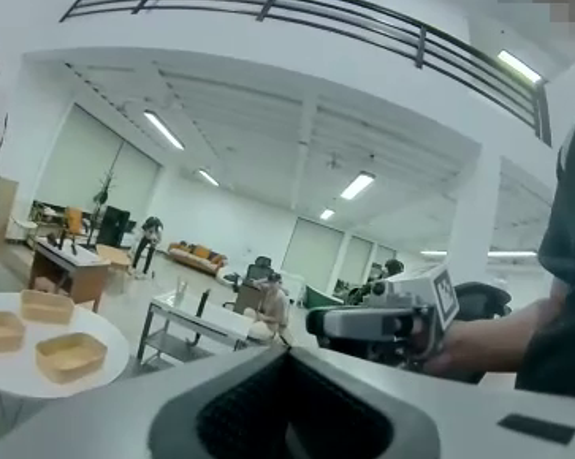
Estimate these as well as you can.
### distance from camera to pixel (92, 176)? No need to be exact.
Depth: 3.97 m.

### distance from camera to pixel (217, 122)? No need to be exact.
Depth: 3.40 m.

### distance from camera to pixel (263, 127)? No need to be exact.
Depth: 3.14 m.

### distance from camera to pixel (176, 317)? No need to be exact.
Depth: 1.44 m.

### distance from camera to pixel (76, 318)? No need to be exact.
Depth: 0.58 m.

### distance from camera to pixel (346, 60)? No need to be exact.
Depth: 1.62 m.

